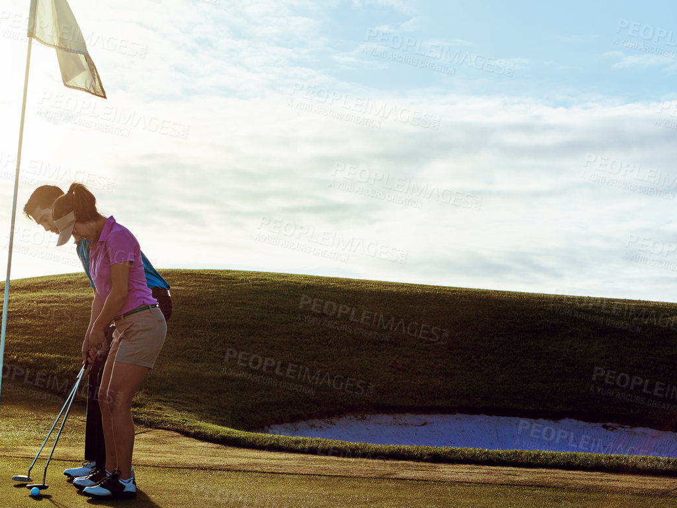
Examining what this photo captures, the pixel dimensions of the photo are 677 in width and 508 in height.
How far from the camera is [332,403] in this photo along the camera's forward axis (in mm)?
22318

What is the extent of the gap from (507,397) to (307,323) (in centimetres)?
826

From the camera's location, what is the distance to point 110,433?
6988 millimetres

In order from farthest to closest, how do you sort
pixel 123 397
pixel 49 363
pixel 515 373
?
pixel 515 373 → pixel 49 363 → pixel 123 397

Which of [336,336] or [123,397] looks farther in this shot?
[336,336]

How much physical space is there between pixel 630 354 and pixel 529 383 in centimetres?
478

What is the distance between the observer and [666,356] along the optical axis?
2731cm

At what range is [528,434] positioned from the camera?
21.7 metres

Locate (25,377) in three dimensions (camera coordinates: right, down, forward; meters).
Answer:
(-8.28, 3.28, 20.29)

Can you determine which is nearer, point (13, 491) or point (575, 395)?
point (13, 491)

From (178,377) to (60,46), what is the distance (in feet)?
54.4

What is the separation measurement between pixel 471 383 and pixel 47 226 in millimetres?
19872

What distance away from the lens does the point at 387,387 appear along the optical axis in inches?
949

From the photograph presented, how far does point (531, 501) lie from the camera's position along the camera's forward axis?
25.1ft

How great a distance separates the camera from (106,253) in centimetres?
656

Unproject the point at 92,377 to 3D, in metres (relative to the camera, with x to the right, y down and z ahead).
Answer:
(-2.42, 1.22, 7.52)

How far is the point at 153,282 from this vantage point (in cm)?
719

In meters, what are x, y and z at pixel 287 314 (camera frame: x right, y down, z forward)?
(-1.99, 2.35, 29.59)

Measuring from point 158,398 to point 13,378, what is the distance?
12.6 ft

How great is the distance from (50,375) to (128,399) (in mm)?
15510

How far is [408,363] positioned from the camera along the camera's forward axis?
25924 millimetres

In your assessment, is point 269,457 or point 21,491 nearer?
point 21,491

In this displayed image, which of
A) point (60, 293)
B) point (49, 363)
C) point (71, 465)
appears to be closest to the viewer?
point (71, 465)
